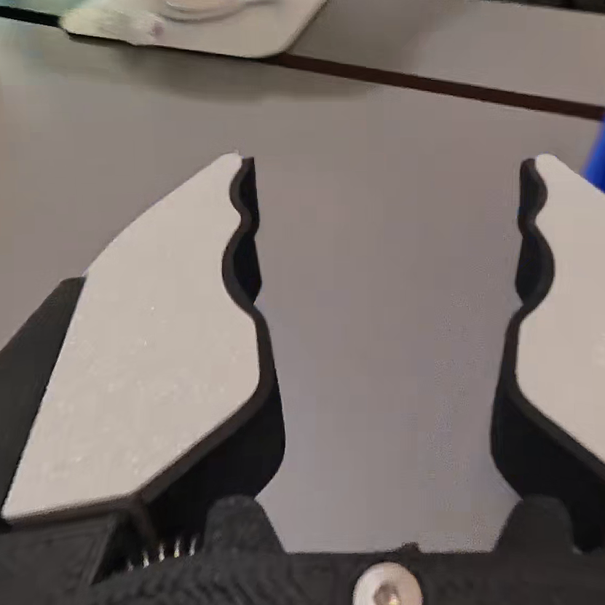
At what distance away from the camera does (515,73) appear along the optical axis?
436 mm

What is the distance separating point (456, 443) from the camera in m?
0.270

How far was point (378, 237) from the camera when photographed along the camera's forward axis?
1.147 feet

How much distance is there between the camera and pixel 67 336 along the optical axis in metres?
0.088

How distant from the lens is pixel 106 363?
0.275 feet

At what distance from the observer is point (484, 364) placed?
291 mm
